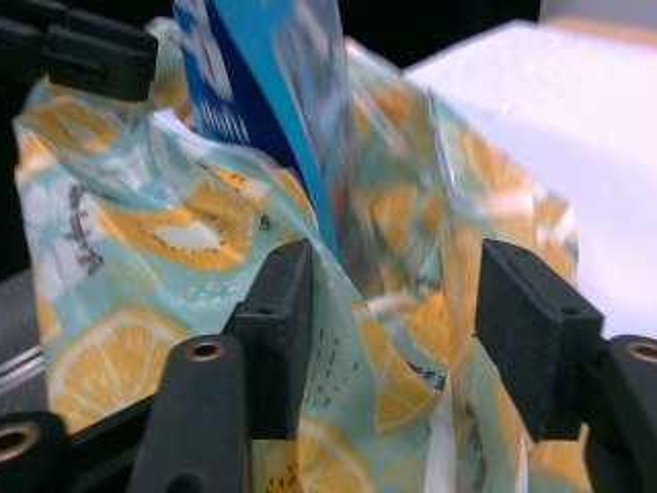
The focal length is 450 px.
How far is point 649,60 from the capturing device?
0.359 metres

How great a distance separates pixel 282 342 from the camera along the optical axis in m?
0.074

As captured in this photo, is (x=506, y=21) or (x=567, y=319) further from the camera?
(x=506, y=21)

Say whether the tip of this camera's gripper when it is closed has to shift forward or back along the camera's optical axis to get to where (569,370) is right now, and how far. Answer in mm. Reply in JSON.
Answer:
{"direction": "back", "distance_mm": 41}

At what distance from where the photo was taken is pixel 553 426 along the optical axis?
0.075 metres

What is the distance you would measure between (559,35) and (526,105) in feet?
0.512

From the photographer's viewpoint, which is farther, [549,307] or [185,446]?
[549,307]

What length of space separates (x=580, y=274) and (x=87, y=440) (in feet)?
0.697

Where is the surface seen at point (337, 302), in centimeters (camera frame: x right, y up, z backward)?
(0.2, -1.4, -11.1)

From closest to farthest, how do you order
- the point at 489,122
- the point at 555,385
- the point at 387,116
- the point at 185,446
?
1. the point at 185,446
2. the point at 555,385
3. the point at 387,116
4. the point at 489,122

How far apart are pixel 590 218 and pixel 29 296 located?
1.483 metres

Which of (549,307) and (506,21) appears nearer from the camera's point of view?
(549,307)

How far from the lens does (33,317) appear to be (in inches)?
49.41

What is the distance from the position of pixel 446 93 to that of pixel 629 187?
17.5 cm

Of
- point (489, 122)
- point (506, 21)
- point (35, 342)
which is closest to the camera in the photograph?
point (489, 122)

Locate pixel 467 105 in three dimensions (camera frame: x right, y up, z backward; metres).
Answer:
(0.112, 0.114, -0.354)

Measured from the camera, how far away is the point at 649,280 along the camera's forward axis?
0.198 m

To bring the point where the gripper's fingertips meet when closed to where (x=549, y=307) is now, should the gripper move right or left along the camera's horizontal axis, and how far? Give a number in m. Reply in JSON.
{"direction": "right", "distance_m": 0.021}

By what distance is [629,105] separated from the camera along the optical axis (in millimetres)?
313

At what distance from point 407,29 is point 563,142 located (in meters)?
1.247

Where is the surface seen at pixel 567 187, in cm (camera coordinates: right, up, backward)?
(14.3, 3.5, -25.7)

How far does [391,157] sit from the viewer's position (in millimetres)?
209

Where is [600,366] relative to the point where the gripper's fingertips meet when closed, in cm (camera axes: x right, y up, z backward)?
(2.6, -1.2, 4.5)

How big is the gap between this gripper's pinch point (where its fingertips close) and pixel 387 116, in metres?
0.122

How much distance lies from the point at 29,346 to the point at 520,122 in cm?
129.3

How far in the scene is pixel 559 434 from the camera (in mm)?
75

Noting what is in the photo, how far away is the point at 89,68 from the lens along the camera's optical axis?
206 millimetres
